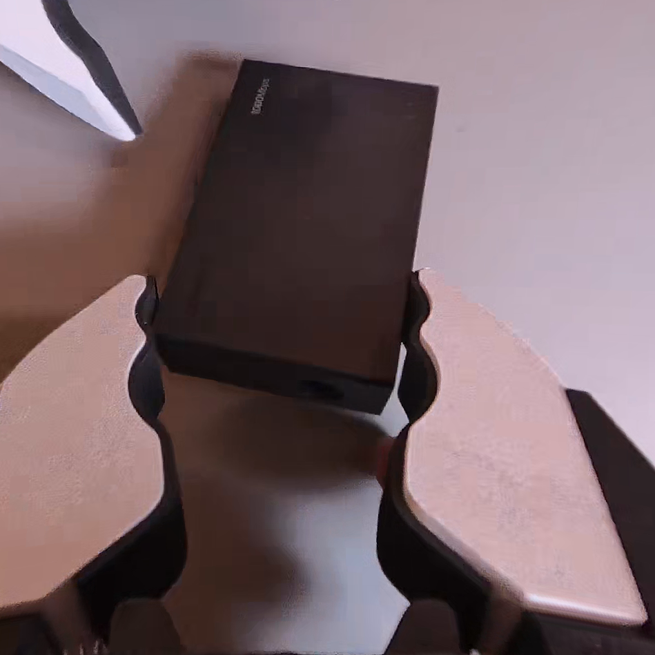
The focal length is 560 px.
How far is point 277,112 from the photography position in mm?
138

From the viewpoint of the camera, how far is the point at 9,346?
16.0 centimetres

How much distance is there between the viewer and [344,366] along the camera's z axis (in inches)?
4.56

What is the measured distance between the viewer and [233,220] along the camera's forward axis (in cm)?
12.6

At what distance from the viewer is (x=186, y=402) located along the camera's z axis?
0.158 meters

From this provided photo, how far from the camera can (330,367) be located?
116 millimetres

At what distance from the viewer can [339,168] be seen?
13.2cm

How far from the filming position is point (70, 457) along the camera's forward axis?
0.077 meters
